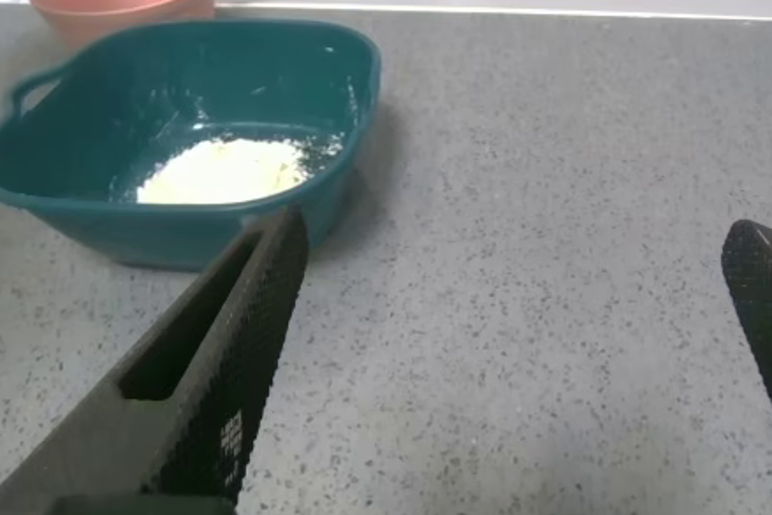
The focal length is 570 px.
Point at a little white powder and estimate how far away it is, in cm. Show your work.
Position in the image: (234, 171)
Edges: (155, 171), (306, 171)
Span in pixels = 306 - 155 = 151 px
Physical span: about 11.1 cm
Depth = focal length * physical span / span in pixels = 570 * 11.1 / 151 = 41.9 cm
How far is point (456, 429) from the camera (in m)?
0.279
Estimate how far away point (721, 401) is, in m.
0.290
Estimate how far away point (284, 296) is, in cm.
10.6
